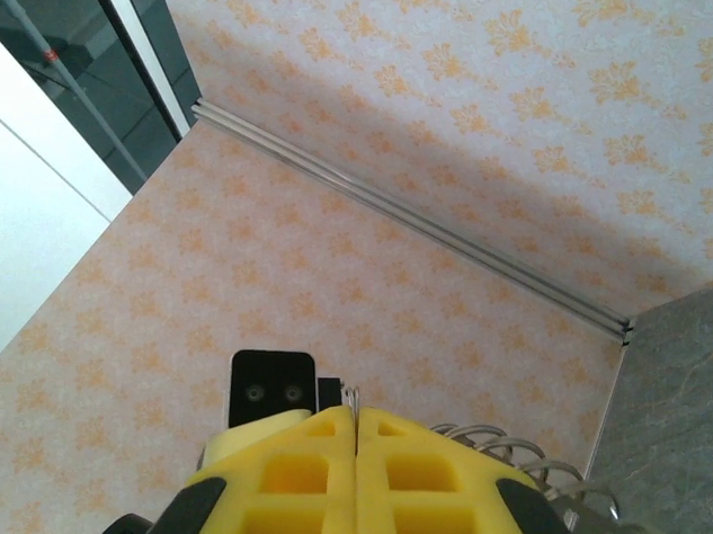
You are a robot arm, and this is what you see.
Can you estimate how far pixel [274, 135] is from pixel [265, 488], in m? approximately 0.900 metres
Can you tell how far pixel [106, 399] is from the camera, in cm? approximately 73.8 centimetres
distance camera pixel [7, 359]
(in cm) approximately 75.2 centimetres
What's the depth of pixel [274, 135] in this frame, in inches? approximately 35.5 inches
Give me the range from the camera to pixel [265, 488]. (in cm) approximately 6.8 centimetres
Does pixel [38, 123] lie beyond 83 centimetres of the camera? yes
